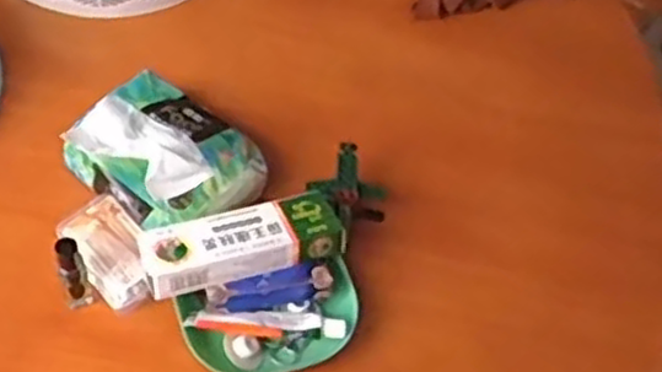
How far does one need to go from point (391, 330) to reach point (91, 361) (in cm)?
21.9

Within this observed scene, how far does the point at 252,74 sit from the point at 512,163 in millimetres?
239

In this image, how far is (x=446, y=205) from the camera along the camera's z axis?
0.72 meters

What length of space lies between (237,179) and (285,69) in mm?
179

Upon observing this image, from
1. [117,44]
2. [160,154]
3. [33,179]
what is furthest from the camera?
[117,44]

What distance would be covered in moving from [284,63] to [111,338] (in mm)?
305

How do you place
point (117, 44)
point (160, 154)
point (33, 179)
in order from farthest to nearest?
point (117, 44) > point (33, 179) > point (160, 154)

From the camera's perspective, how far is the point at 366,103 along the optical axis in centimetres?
77.1

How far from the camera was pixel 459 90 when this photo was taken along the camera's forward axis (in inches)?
31.14

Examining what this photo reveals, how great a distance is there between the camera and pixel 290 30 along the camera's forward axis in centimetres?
80.4

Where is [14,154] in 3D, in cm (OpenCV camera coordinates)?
(-25.8, -2.6, 68.3)

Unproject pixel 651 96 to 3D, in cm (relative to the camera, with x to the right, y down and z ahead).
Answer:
(27.7, -7.8, 79.9)

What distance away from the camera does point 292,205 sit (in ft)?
2.08

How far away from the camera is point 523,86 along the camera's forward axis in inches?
31.18

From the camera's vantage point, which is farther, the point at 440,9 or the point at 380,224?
the point at 440,9

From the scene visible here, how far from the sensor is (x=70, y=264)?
57.7cm

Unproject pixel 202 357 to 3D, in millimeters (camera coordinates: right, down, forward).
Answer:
(-90, 120, 603)

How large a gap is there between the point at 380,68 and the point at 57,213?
1.042ft

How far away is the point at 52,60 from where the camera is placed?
0.74 meters

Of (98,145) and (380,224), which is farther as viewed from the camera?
(380,224)

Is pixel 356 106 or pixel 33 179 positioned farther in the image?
pixel 356 106

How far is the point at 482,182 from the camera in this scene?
0.74 metres

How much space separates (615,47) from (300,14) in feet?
0.92
